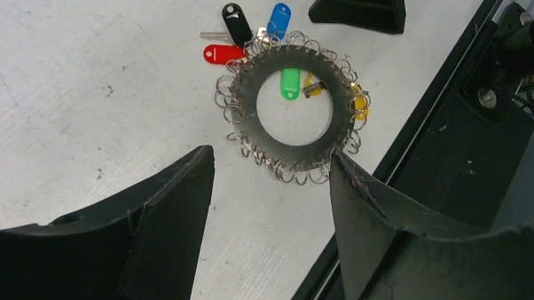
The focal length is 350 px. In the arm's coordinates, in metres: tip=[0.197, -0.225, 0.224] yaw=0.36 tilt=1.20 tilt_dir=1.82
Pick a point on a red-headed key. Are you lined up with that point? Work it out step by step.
Red-headed key: at (215, 53)
Where the gripper would land, going straight down: (219, 192)
Gap right in the picture ≈ -0.014 m
Gap up in the picture ≈ 0.143 m
Picture right, in the arm's axes = (cos(yaw), sin(yaw)) = (cos(0.36), sin(0.36)) = (0.936, 0.352)
Picture up, in the arm's axes = (-sin(yaw), cos(yaw)) = (-0.352, 0.936)
Move = gap right · picture right + gap up · picture up = -0.014 · (0.936, 0.352) + 0.143 · (-0.352, 0.936) = (-0.063, 0.129) m
Goal = tip + move = (0.197, -0.225) + (-0.063, 0.129) = (0.134, -0.096) m
Length of the move = √((-0.063)² + 0.129²) = 0.144 m
Lined up (within 0.02 m)? 0.144 ≥ 0.02, so no
